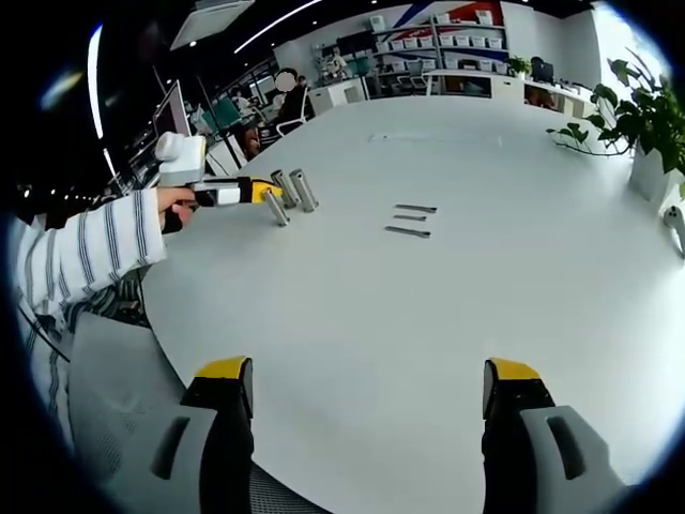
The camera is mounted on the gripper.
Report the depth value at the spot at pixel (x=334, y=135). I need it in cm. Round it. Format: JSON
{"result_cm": 57}
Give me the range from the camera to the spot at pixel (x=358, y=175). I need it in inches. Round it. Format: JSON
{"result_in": 14}
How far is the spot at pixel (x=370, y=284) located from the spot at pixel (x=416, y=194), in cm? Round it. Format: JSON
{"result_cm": 15}
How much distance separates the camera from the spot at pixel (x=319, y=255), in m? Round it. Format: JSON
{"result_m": 0.26}
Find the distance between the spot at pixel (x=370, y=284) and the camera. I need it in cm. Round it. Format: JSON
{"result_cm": 22}
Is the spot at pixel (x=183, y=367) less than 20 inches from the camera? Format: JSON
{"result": true}
